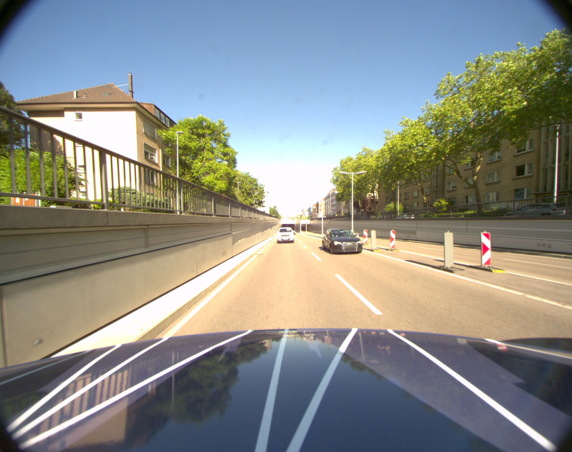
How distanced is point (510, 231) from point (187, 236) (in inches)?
720

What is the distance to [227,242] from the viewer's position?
9.04m

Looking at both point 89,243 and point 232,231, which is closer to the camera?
point 89,243

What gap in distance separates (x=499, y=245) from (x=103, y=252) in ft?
64.5

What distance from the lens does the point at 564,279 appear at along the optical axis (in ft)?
20.0

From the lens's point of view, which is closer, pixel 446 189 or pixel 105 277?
pixel 105 277

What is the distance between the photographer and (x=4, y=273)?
1914 mm

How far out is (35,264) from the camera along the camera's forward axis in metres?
2.15

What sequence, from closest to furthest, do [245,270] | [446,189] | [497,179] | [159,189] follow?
[159,189] → [245,270] → [497,179] → [446,189]

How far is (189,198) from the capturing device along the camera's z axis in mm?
6109

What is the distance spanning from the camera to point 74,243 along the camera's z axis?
255 centimetres

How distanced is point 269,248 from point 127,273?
13.3m

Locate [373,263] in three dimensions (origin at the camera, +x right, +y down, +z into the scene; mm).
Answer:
(3775, 1553, 8806)

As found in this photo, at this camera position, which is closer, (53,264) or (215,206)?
(53,264)

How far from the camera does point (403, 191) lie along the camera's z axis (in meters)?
48.1

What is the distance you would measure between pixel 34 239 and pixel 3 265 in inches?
11.9

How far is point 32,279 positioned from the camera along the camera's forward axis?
212 centimetres

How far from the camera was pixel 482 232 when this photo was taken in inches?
571

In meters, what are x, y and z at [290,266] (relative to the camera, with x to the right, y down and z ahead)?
(0.14, 1.68, 8.78)

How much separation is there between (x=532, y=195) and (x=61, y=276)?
3594cm

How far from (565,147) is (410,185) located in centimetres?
2545

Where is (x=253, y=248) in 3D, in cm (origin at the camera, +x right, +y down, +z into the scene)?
(-263, 157, 1546)

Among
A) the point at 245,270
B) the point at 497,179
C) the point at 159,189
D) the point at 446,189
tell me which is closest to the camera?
the point at 159,189
